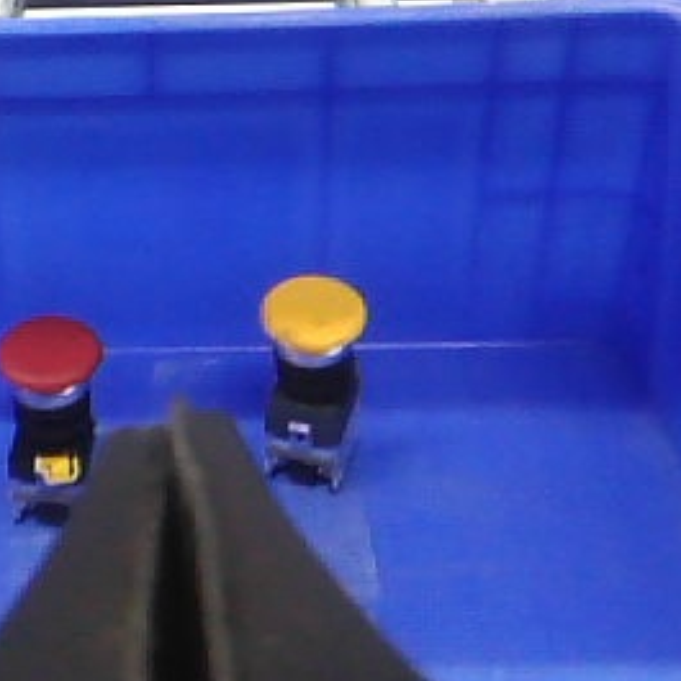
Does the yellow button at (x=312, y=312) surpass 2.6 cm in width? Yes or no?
Yes.
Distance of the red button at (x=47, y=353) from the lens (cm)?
44.3 cm.
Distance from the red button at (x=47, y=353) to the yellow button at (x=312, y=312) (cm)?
9.6 cm.
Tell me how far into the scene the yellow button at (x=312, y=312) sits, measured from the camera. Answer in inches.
17.8 in.
